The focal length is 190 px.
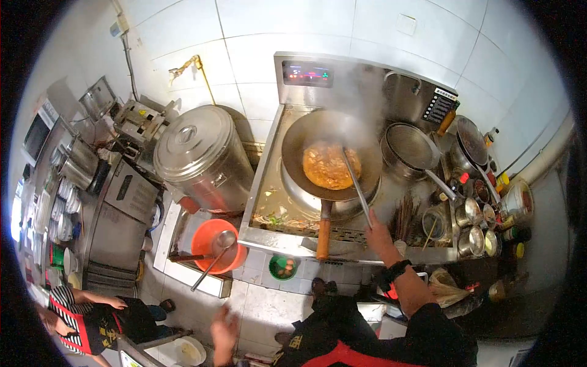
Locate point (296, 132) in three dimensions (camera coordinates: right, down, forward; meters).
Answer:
(0.001, -0.197, 0.675)

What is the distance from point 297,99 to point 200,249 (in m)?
1.17

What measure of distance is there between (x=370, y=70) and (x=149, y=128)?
1.35 meters

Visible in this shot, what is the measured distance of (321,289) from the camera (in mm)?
1239

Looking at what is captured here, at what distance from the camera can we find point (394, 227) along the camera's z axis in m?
0.66

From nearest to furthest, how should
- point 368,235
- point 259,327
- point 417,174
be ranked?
point 368,235, point 417,174, point 259,327

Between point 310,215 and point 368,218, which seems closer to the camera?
point 368,218

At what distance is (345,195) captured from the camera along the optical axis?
730 millimetres

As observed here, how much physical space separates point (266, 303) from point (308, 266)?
17.45 inches

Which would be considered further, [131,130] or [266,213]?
[131,130]

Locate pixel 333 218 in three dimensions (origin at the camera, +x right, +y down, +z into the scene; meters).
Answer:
(0.139, 0.119, 0.686)

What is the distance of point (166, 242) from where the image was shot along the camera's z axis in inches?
47.96

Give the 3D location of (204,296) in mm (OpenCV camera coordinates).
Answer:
(-751, 912, 1218)

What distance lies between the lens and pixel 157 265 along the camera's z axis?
3.762 feet

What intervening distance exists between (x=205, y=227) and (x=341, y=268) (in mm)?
1039

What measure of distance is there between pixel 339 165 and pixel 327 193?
0.14 m

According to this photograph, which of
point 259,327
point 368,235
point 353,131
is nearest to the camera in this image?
point 368,235

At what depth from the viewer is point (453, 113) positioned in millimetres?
737

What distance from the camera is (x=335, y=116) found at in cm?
64.3

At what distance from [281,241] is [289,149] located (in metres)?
0.33

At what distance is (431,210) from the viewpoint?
2.300 feet

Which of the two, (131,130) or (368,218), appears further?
(131,130)

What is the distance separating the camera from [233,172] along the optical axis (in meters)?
1.10
